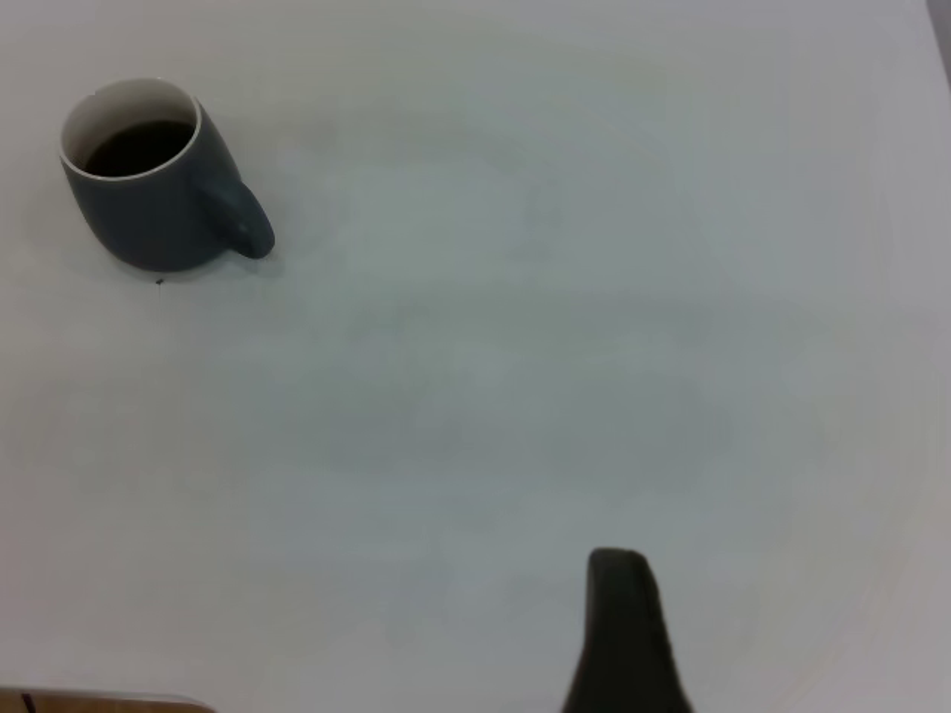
the cup at (149, 178) broader than 0.2 meters
Yes or no? Answer: no
How far does the camera sit from the cup at (149, 178) (metres)? Roughly is fine. Answer: about 0.50 meters
